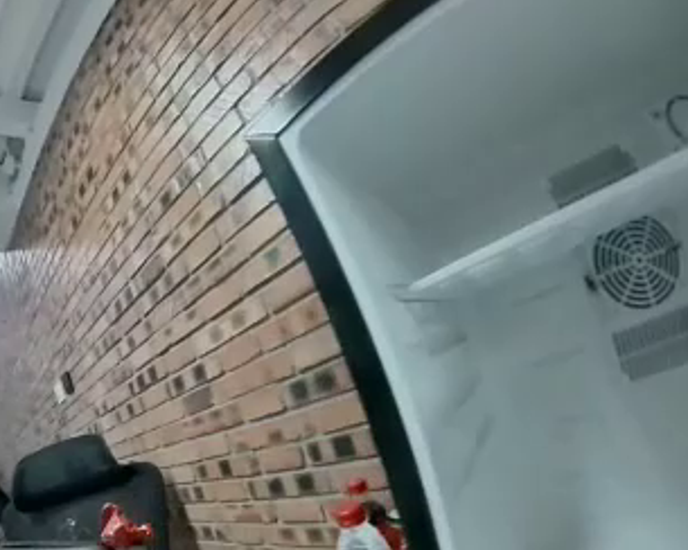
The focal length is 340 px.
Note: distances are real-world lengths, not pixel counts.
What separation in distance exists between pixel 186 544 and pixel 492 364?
96.4 centimetres

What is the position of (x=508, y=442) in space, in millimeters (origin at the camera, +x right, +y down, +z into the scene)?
(169, 147, 313)

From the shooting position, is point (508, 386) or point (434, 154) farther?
point (508, 386)

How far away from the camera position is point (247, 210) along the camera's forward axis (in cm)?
65.7

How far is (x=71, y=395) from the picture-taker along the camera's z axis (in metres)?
1.030

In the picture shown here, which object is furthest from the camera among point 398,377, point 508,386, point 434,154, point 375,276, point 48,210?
point 48,210

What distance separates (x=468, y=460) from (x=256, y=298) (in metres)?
0.498

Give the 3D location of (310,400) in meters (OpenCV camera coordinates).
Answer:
(-0.052, 0.216, 0.578)

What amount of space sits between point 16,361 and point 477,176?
2.380 metres

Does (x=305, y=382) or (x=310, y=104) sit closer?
(x=310, y=104)

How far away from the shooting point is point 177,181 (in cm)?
74.8

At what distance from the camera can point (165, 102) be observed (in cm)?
77.8

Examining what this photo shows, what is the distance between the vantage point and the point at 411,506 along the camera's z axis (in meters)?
0.171

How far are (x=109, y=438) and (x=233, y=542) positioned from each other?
628 mm

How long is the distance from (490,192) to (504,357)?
0.496 ft

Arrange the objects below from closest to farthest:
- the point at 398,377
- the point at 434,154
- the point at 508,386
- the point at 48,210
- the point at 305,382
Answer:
the point at 398,377 < the point at 434,154 < the point at 508,386 < the point at 305,382 < the point at 48,210

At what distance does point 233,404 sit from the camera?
653 mm

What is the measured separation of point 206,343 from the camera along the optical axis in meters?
0.692

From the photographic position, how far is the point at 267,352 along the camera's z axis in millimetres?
624

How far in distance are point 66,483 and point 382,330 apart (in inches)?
37.23

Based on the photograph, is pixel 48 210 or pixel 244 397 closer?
pixel 244 397

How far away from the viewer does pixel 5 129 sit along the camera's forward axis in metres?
1.103

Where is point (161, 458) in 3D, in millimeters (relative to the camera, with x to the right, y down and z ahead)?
(-494, 502, 760)
